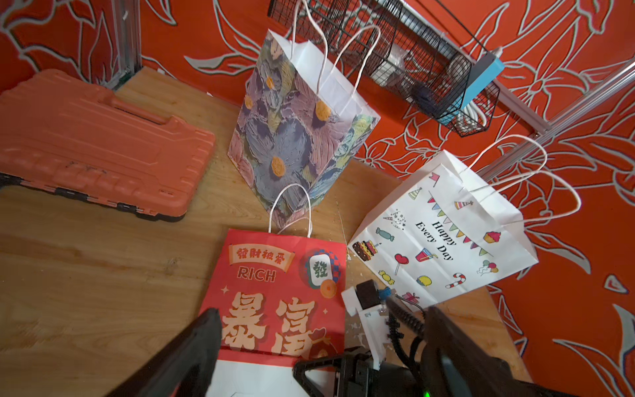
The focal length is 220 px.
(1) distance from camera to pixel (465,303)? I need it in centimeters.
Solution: The depth is 62.0 centimeters.
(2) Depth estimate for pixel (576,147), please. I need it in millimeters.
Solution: I'd estimate 696 millimeters.
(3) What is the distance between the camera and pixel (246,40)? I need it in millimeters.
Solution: It's roughly 536 millimeters from the lens.
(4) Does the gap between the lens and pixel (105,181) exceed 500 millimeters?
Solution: no
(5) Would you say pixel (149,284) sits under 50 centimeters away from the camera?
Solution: yes
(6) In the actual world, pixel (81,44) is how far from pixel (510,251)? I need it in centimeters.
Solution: Just about 82.3 centimeters.
